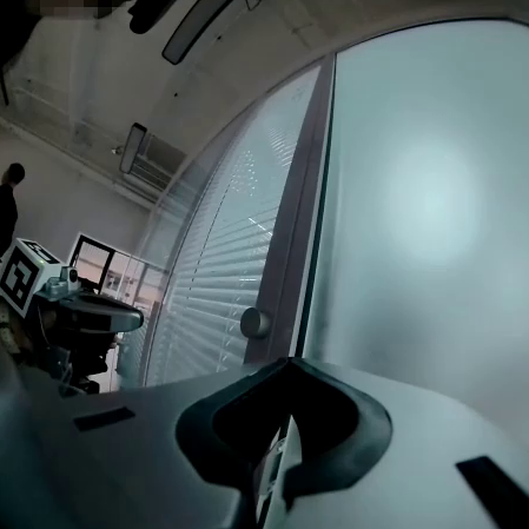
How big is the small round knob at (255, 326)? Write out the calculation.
True size ≈ 3.3 cm
Endpoints: (255, 306), (255, 338)
Size in pixels = 338 - 306 = 32 px
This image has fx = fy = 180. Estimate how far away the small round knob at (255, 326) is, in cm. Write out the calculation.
Depth = focal length * true size / size in pixels = 180 * 3.3 / 32 = 18.6 cm
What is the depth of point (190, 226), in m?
0.510
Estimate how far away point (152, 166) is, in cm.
249.4
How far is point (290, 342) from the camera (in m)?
0.160
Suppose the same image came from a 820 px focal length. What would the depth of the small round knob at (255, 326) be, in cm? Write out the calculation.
Depth = focal length * true size / size in pixels = 820 * 3.3 / 32 = 84.6 cm
